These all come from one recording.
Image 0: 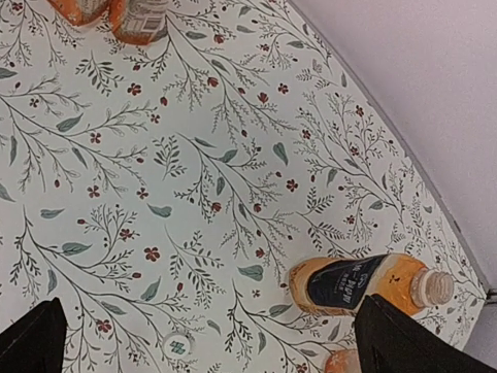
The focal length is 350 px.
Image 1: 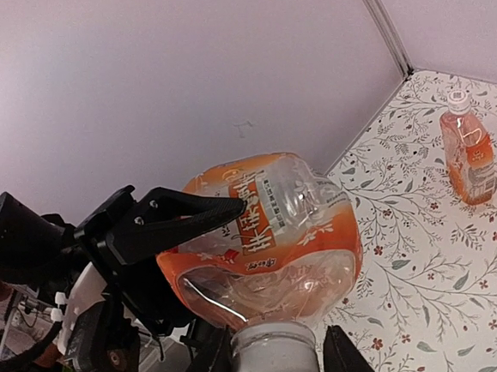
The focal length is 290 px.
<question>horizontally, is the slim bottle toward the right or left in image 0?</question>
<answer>Right.</answer>
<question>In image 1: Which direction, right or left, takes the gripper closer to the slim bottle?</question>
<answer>Right.</answer>
